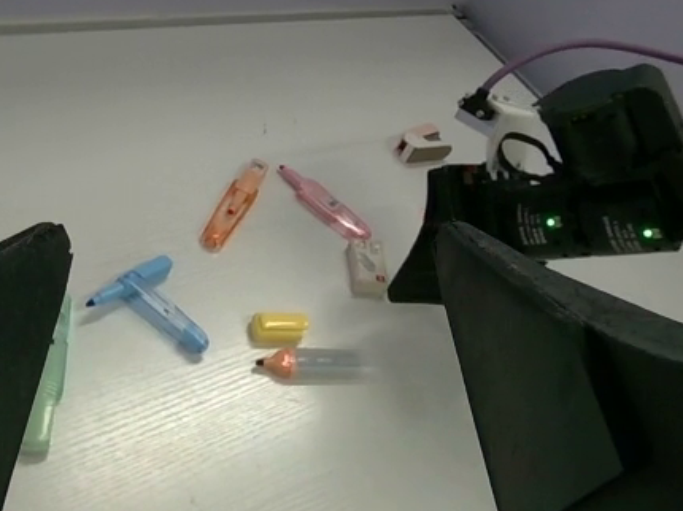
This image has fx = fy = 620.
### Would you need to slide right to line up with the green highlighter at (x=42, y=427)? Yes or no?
No

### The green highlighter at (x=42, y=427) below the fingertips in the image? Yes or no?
Yes

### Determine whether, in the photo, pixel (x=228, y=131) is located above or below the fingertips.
Above

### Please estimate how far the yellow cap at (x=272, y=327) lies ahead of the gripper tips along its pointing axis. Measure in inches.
5.1in

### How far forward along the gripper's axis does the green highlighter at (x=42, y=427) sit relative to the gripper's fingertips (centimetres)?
4.1cm

